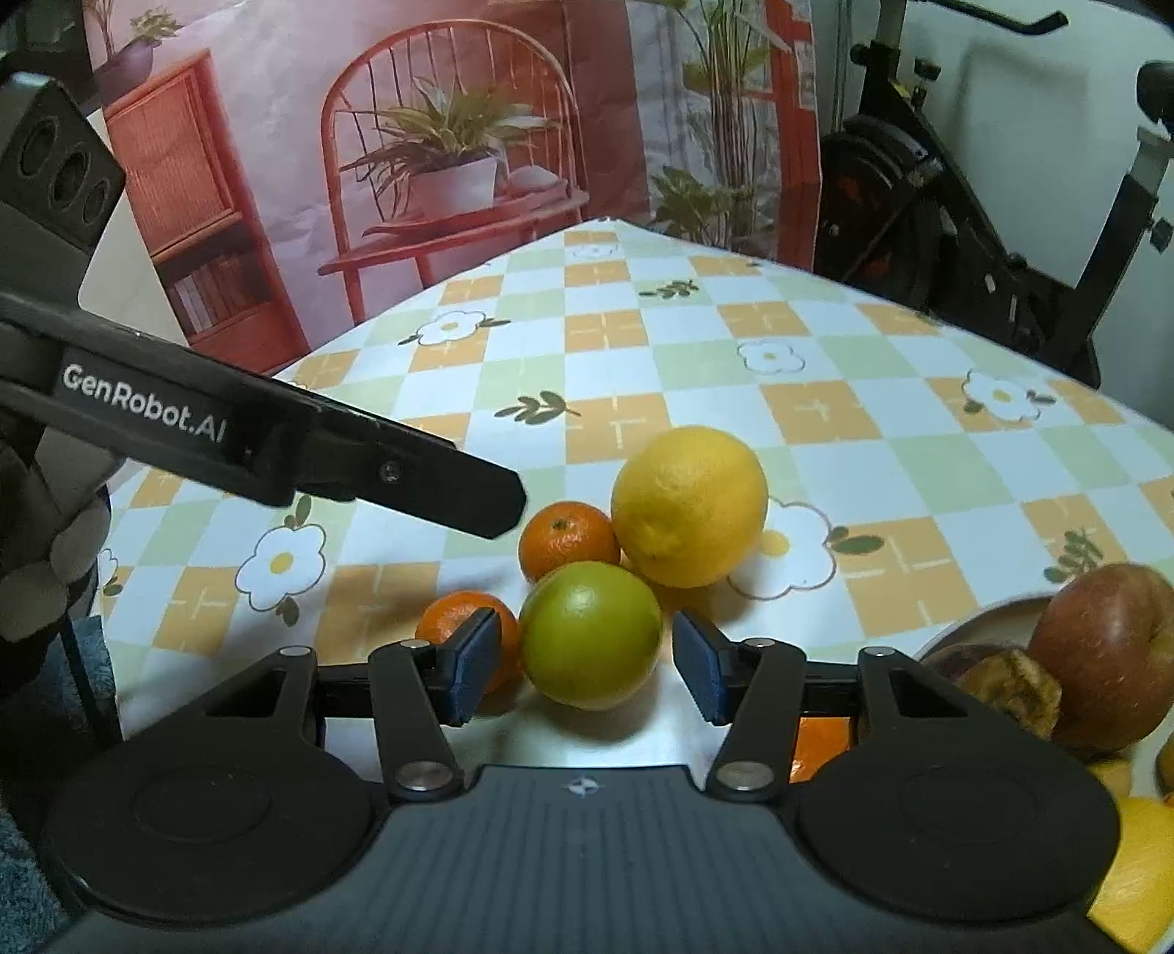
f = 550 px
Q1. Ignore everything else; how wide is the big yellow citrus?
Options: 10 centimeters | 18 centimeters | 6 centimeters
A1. 6 centimeters

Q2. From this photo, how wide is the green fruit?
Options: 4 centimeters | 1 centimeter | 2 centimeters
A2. 4 centimeters

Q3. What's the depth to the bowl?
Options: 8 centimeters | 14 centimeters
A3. 14 centimeters

